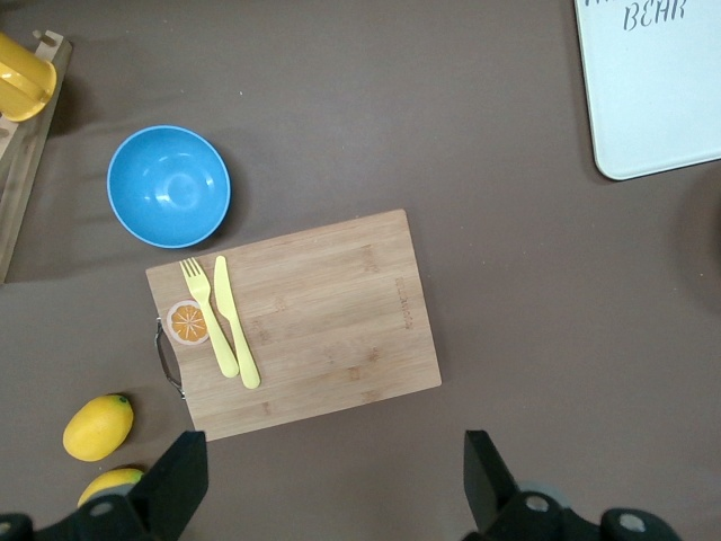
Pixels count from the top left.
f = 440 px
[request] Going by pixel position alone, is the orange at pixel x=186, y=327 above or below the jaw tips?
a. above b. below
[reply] a
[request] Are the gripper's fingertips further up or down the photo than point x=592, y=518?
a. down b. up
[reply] b
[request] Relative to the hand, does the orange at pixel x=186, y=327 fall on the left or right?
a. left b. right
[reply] a
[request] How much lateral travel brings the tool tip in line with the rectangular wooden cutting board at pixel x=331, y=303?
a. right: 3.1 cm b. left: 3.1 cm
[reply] b
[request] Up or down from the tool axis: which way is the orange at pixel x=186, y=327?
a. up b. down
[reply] b
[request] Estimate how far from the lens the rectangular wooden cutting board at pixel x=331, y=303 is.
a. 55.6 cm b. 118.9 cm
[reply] a
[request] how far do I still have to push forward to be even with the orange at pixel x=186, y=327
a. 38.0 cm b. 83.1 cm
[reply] a
